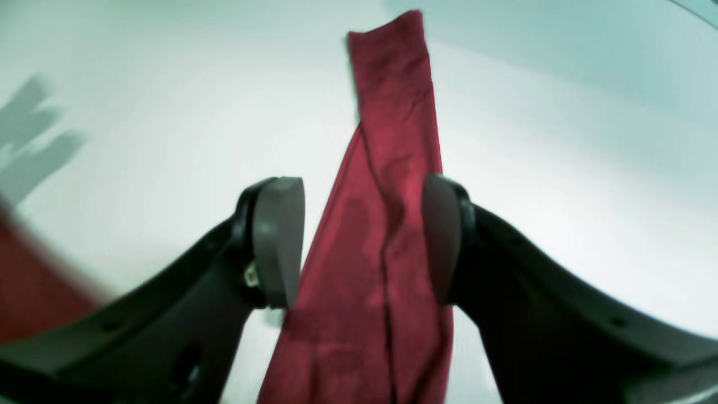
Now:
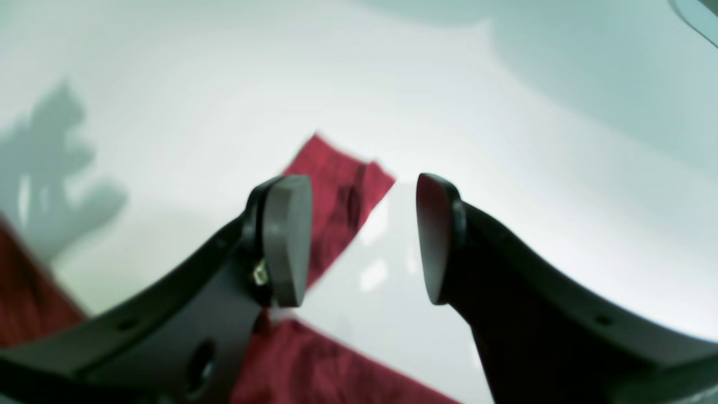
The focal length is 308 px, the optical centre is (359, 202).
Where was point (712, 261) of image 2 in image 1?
[514, 136]
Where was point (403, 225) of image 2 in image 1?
[269, 137]
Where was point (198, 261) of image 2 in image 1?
on the gripper
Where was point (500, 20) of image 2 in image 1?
out of view
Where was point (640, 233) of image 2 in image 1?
[458, 121]
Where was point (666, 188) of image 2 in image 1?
[480, 86]
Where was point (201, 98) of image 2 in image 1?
[98, 56]
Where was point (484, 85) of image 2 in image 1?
[341, 25]
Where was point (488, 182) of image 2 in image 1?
[340, 97]
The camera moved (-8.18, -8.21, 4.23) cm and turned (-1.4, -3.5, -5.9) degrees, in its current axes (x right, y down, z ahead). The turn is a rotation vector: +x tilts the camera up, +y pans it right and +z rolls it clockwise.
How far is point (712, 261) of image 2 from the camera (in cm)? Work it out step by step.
Same point in image 1: (514, 136)
Lens distortion: too large to triangulate
Depth by eye ≈ 19.1 cm
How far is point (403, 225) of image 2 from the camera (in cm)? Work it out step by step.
Same point in image 1: (269, 137)
Lens distortion: small
Corrected for the turn = (269, 137) rotated by (1.4, 3.5, 5.9) degrees = (296, 122)
Shift in x = 296 − 403 = -107 px
Pixels from centre = 296 − 359 = -63 px
Depth = (focal length × move right − pixels from centre × move ahead) ÷ shift = (308 × (-8.18) − (-63) × 4.23) ÷ (-107) = (-2519.44 − (-266.49)) ÷ (-107) = -2252.95 ÷ (-107) = 21.1 cm
